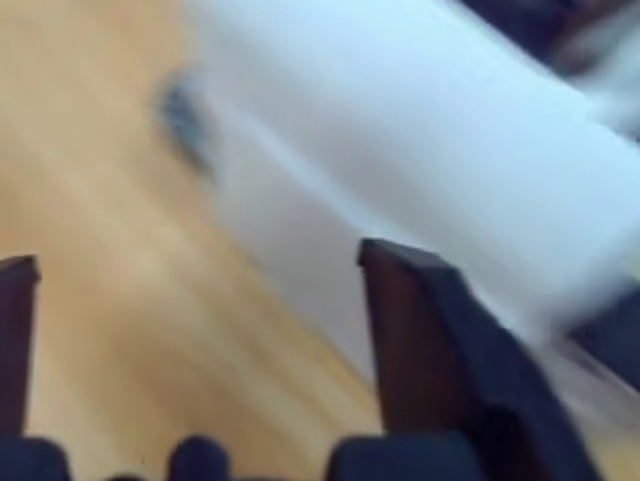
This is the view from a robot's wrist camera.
Work out which of the machine at (452, 176) and point (253, 215) is closer to the camera. machine at (452, 176)
i need the depth for point (552, 253)
(in inches) Leave out the unit. 7.9
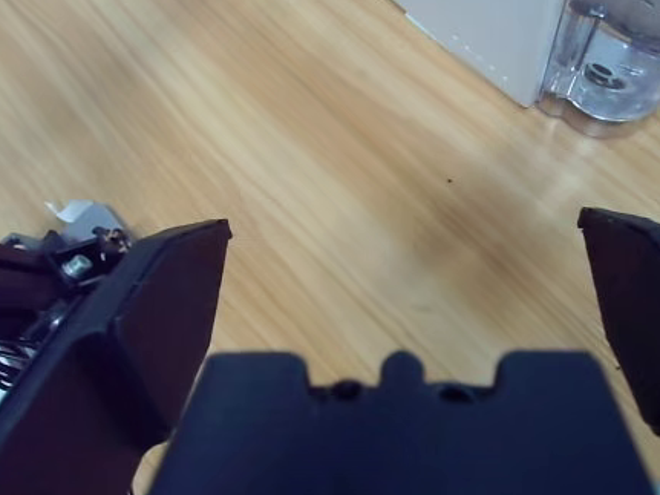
Work out which of point (323, 373) and point (13, 40) is closer to the camera. point (323, 373)
i need the depth for point (464, 137)
(in inches) Leave out the unit. 12.4
